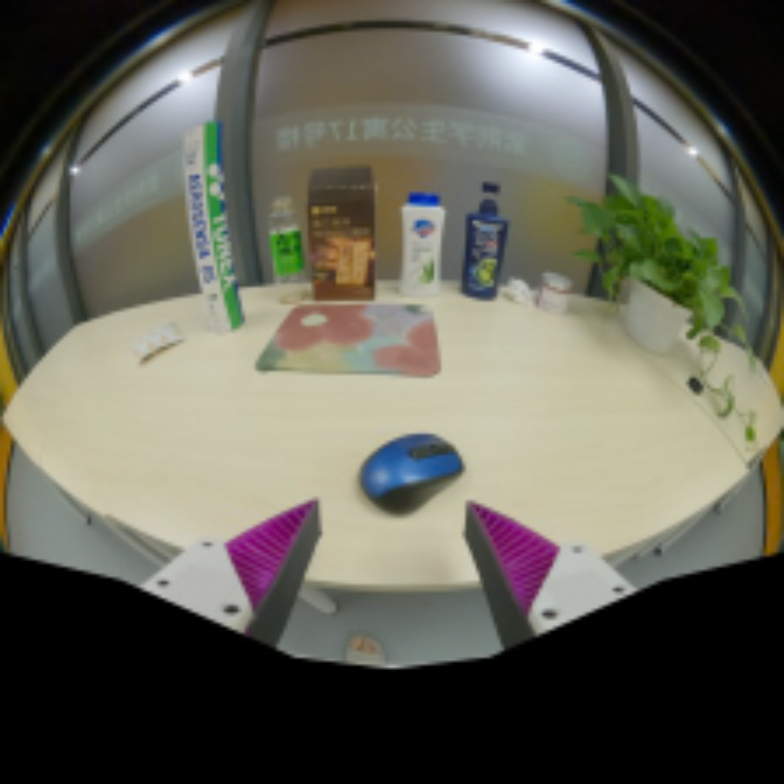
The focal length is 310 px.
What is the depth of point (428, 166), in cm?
55.7
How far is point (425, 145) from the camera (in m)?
0.522
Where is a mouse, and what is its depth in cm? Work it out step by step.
Location: (407, 470)
Opposite edges: (388, 442), (428, 495)
Size in the image = √((428 − 388)² + (495 − 442)²) = 66 px
Actual size ≈ 5.5 cm
Distance from the camera = focal length × actual size / size in the image = 310 × 5.5 / 66 = 25.8 cm
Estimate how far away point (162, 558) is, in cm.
64.5
